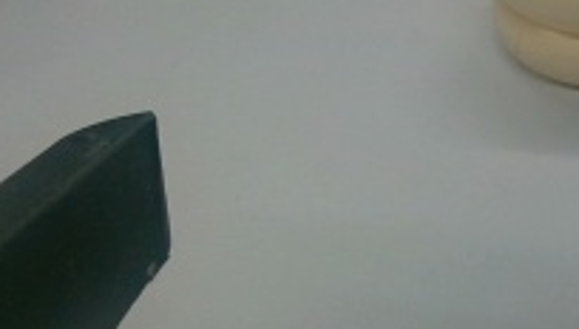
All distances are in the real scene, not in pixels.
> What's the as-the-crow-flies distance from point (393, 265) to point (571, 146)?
9.2 centimeters.
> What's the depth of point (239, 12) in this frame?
39.8 centimeters.
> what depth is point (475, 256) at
23.6 centimeters.
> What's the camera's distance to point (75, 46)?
43.6 centimeters.
